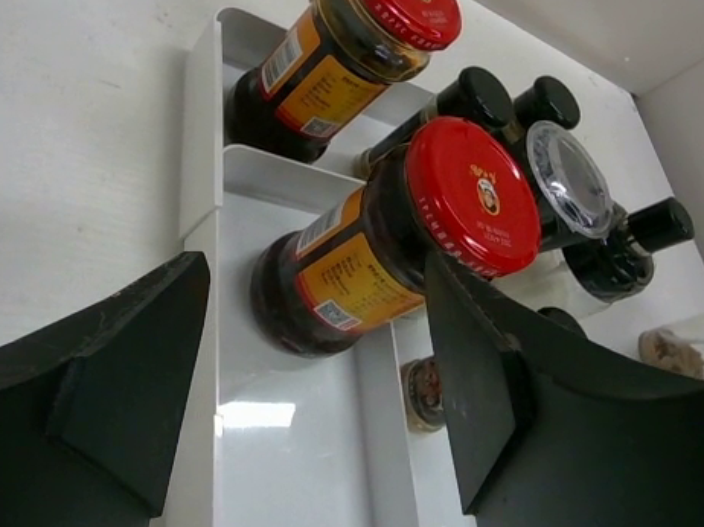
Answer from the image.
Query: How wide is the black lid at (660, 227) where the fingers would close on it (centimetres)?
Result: It's about 2.9 centimetres across.
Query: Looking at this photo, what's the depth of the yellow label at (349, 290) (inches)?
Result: Maybe 9.8 inches.
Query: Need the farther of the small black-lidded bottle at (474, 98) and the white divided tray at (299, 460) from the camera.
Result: The small black-lidded bottle, by depth.
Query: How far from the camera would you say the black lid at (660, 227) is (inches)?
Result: It's roughly 12.2 inches from the lens.
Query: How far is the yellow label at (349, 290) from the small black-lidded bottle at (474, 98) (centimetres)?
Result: That's roughly 14.0 centimetres.
